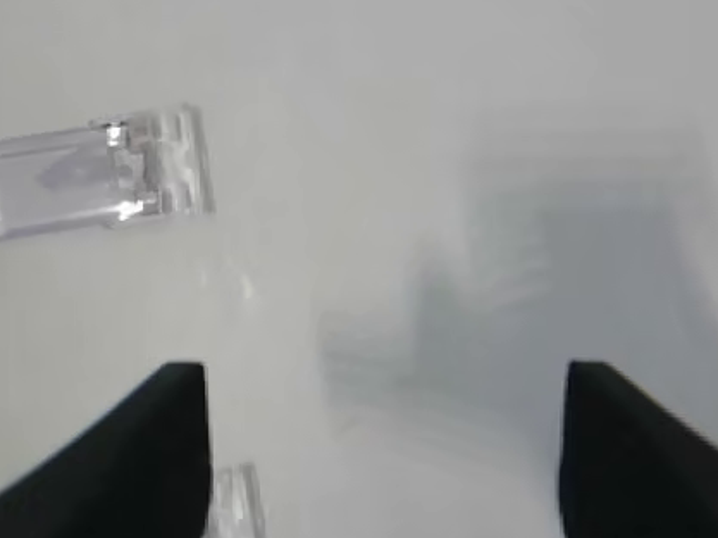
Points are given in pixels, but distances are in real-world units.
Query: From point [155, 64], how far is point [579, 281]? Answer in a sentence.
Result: The actual distance between point [155, 64] and point [579, 281] is close to 167 mm.
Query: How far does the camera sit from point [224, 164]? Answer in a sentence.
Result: The depth of point [224, 164] is 296 mm.
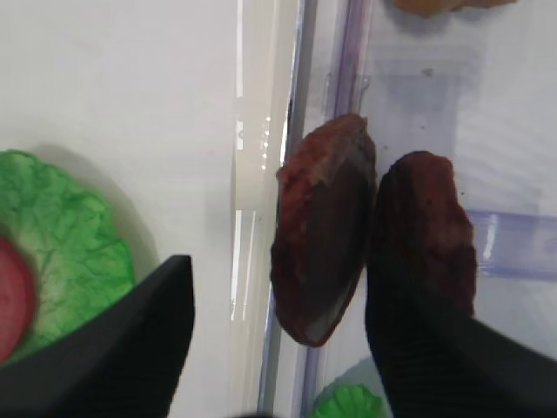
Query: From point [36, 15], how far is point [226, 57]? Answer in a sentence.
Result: The actual distance between point [36, 15] and point [226, 57] is close to 95 mm.
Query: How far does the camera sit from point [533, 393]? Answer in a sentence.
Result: The depth of point [533, 393] is 57 mm.
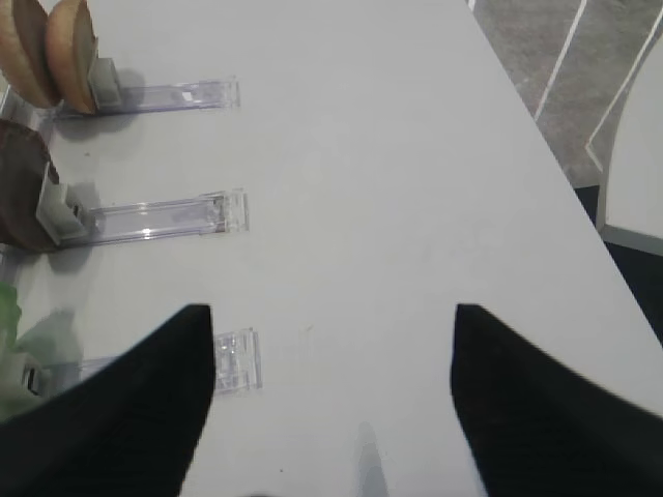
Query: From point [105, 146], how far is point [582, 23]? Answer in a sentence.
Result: The actual distance between point [105, 146] and point [582, 23] is close to 1883 mm.
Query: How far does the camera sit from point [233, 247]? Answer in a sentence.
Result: The depth of point [233, 247] is 383 mm.
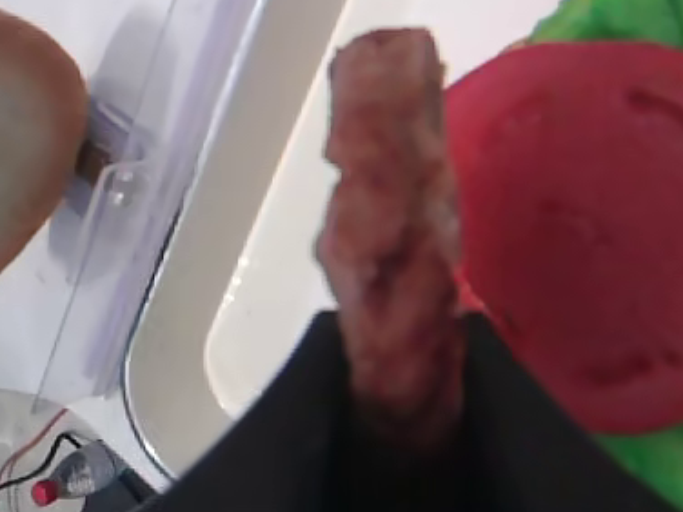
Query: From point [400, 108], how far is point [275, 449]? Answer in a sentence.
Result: The actual distance between point [400, 108] and point [275, 449] is close to 38 mm.
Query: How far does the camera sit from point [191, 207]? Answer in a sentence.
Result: The depth of point [191, 207] is 247 mm.
